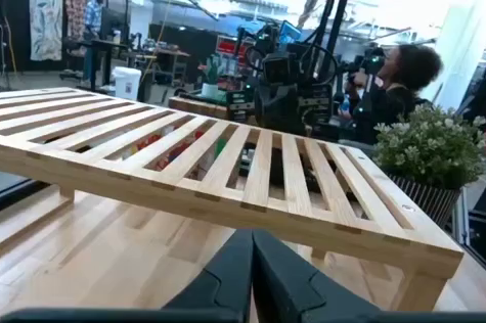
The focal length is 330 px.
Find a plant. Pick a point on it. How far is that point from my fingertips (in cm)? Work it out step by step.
Where the fingertips would meet: pixel (255, 244), depth ≈ 11.0 cm
Plant: pixel (430, 147), depth ≈ 51.5 cm
Forward = object depth - fingertip depth = 51.5 - 11.0 = 40.5 cm
Right of the fingertips ≈ 31.2 cm
Down from the fingertips ≈ -8.0 cm
Distance = √(forward² + right² + down²) = √(40.5² + 31.2² + (-8.0)²) = 51.7 cm
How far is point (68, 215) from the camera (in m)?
0.47
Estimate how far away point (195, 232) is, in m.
0.49
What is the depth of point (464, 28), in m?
3.45
